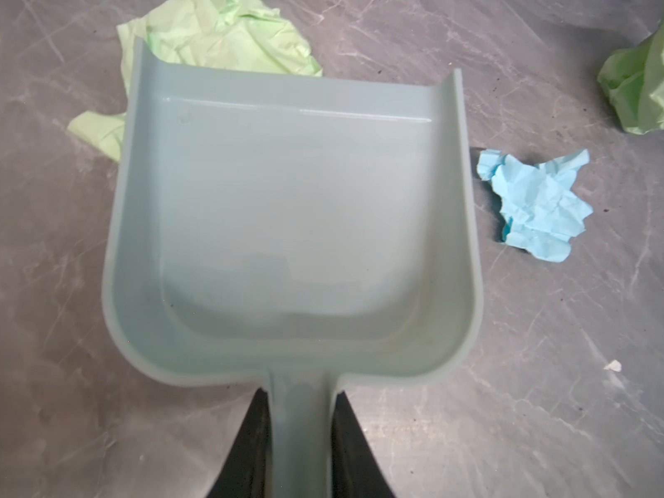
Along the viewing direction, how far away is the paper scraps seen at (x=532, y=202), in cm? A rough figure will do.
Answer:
20 cm
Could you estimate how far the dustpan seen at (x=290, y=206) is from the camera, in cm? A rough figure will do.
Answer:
11 cm
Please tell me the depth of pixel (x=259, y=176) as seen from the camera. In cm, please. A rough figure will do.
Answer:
11 cm
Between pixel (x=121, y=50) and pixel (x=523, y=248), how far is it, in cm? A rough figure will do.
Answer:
28 cm
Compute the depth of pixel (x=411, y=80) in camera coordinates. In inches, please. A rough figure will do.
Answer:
8 in
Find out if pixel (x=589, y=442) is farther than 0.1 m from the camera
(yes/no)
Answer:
Yes
